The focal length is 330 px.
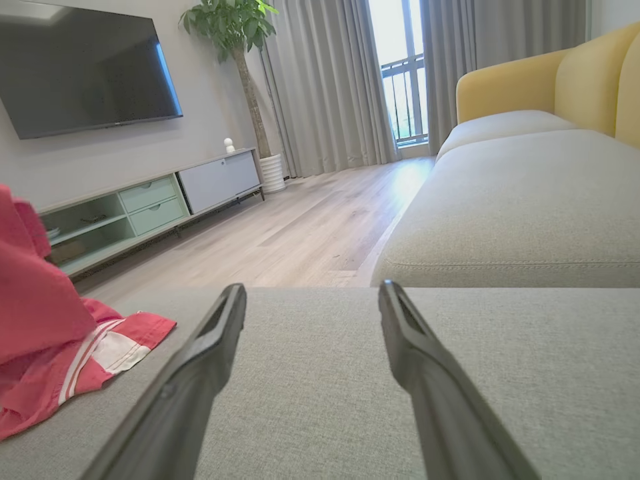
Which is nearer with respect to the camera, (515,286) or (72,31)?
(515,286)

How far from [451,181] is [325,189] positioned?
227.6 centimetres

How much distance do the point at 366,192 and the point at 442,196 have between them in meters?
1.85

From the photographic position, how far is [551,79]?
7.013ft

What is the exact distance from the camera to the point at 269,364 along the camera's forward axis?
284mm

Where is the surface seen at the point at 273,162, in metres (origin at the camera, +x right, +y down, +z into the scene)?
(-0.478, -0.780, 3.386)

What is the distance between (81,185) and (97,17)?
44.60 inches

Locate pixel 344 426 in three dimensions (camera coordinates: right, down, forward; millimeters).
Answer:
(16, 122, 206)

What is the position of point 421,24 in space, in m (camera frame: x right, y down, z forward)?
(0.918, -1.950, 3.128)

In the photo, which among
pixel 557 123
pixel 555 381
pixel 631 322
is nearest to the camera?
pixel 555 381

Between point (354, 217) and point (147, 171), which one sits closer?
point (354, 217)

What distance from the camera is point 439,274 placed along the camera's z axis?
0.51 m

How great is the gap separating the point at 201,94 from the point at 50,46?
126.4 centimetres

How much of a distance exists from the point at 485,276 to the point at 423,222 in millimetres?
180

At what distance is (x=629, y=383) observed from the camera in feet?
0.64

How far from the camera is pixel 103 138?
7.341 feet

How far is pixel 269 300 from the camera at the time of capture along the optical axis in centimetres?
42.6

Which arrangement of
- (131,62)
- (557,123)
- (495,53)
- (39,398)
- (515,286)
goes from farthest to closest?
(495,53) > (131,62) > (557,123) > (515,286) > (39,398)

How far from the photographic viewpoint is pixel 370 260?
4.528 feet

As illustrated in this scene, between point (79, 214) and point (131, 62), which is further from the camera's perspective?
point (131, 62)

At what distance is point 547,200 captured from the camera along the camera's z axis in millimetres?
575

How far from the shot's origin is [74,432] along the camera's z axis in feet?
0.84

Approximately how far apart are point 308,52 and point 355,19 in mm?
567
